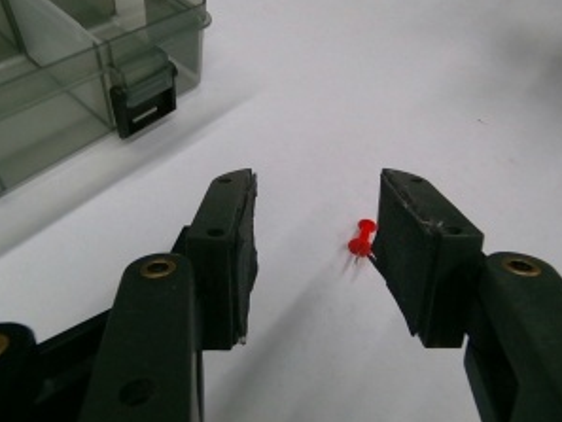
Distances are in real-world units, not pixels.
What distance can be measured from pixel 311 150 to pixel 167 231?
0.242 ft

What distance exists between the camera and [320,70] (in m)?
0.219

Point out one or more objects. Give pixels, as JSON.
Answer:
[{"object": "pushpin", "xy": [362, 235]}]

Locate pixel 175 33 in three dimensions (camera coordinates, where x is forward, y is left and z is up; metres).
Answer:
(0.156, 0.040, 0.068)

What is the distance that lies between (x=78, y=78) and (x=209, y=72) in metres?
0.078

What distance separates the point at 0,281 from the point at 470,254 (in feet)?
0.440

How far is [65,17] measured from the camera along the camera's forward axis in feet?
0.464

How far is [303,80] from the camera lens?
0.696 ft

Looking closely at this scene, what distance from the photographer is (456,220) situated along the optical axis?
7.8 centimetres

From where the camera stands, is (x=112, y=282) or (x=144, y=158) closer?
(x=112, y=282)

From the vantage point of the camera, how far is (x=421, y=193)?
89 mm

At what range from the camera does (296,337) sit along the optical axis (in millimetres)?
135

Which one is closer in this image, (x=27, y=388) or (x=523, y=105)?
(x=27, y=388)

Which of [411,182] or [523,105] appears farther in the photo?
[523,105]

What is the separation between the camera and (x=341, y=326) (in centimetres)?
14.0

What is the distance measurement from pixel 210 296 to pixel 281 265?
0.073m

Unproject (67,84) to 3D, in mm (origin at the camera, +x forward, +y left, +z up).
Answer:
(134, 69, 41)

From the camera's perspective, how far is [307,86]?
8.27 inches
